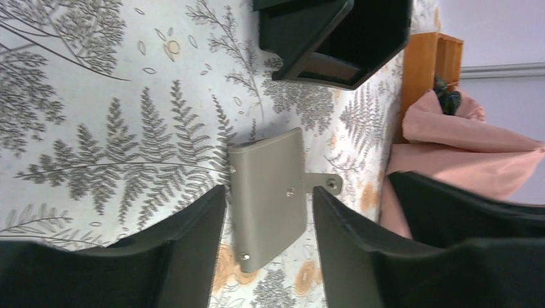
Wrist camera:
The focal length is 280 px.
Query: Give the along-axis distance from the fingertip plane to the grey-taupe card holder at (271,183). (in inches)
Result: 1.7 in
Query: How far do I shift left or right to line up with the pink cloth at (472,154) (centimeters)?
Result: 27.9 cm to the right
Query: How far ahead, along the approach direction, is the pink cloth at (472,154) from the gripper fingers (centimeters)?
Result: 16.7 cm
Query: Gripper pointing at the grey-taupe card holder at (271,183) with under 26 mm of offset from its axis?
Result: no
